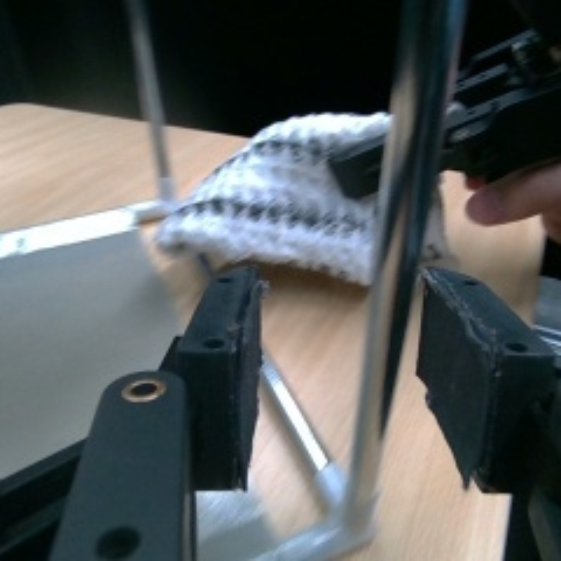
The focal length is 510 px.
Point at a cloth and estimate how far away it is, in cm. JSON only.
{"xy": [269, 213], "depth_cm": 25.2}
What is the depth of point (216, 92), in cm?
104.1
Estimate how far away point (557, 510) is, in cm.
6.6
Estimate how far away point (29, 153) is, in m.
0.47
